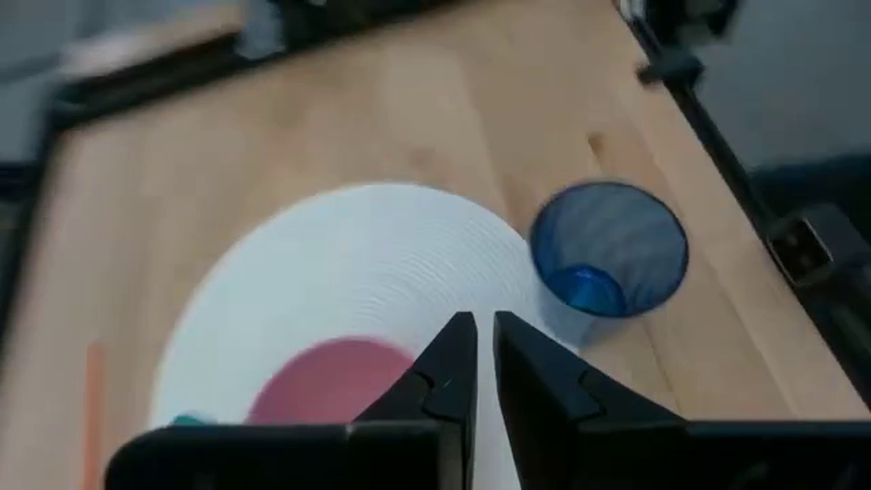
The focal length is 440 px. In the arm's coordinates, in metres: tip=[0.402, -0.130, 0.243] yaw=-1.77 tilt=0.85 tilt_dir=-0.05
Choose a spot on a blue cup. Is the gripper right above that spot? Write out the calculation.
Blue cup: at (609, 247)
Where the gripper would land: (509, 429)
Offset right in the image ≈ 0.083 m
Offset up in the image ≈ 0.120 m
Image right, in the arm's axes = (cos(yaw), sin(yaw)) = (cos(-1.77), sin(-1.77)) = (-0.198, -0.980)
Image up, in the arm's axes = (-sin(yaw), cos(yaw)) = (0.980, -0.198)
Move = offset right × image right + offset up × image up = 0.083 × (-0.198, -0.980) + 0.120 × (0.980, -0.198) = (0.101, -0.105) m
New position = tip + move = (0.402, -0.130) + (0.101, -0.105) = (0.503, -0.235) m
Distance to move = √(0.101² + (-0.105)²) = 0.146 m
Lined up (within 0.02 m)? 0.146 ≥ 0.02, so no
